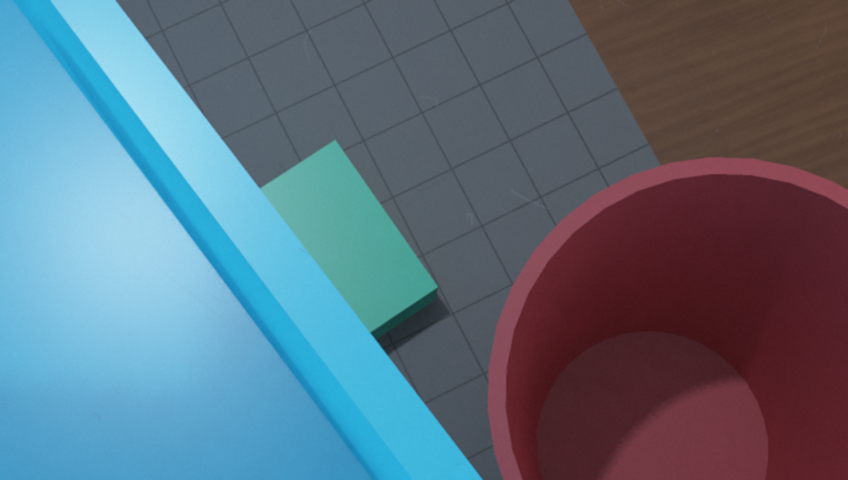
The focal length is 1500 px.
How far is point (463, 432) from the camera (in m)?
0.345
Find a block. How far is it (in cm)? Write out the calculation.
Pixel: (352, 239)
Opposite edges: (297, 164), (405, 318)
Apparent span = √((405 - 297)² + (318 - 164)²) = 188 px
Actual span ≈ 4.3 cm
Depth = focal length · actual span / apparent span = 1500 · 4.3 / 188 = 34.3 cm
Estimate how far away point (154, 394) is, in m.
0.343
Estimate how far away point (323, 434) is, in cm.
34.1
